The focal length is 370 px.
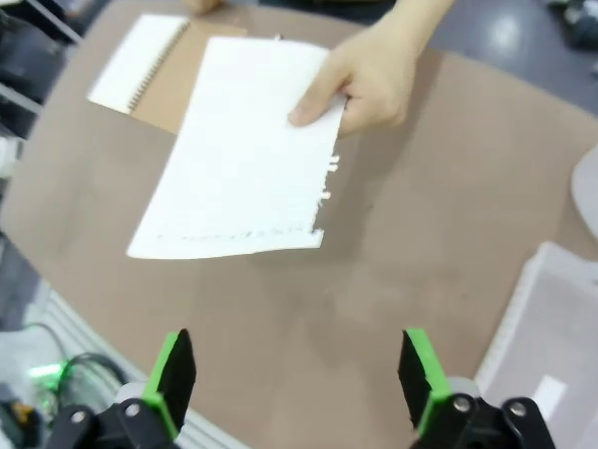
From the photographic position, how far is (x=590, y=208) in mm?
331

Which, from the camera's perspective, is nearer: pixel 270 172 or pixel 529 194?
pixel 270 172

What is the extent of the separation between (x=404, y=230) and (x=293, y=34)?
344 mm

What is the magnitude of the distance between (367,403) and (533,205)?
30.7cm

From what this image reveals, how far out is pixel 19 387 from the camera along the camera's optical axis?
1.959 feet

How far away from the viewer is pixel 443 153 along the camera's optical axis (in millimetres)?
424

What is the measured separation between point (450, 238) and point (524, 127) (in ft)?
0.59

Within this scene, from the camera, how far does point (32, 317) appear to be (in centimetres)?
73.2

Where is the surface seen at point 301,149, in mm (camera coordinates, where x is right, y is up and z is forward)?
(1, 55, 271)

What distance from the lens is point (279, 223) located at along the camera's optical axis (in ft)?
0.81

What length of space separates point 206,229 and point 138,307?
331 millimetres

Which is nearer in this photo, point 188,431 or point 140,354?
point 140,354

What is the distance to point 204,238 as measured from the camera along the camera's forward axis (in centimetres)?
23.8

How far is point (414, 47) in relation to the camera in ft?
0.97

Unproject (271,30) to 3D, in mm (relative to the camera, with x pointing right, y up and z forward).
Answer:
(-44, 308, 534)

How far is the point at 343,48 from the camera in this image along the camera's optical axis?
0.898 feet

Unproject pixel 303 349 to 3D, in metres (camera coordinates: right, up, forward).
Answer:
(0.005, -0.149, 0.423)

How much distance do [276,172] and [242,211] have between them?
0.04 m

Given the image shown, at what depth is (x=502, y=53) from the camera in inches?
51.44

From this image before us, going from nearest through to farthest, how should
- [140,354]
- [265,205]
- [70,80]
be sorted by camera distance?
1. [265,205]
2. [140,354]
3. [70,80]

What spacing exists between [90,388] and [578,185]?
937 millimetres

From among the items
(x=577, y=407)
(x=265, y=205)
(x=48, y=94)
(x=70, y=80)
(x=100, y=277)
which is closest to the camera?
(x=265, y=205)

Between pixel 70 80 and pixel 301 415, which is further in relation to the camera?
pixel 70 80
